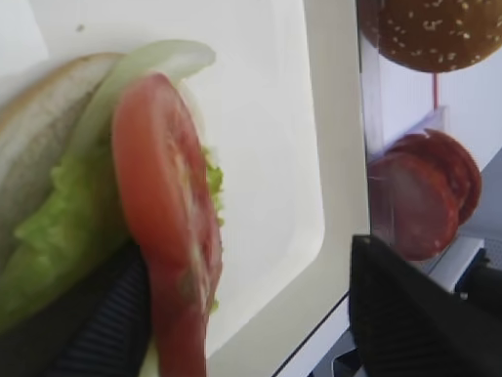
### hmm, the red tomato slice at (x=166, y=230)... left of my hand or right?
Left

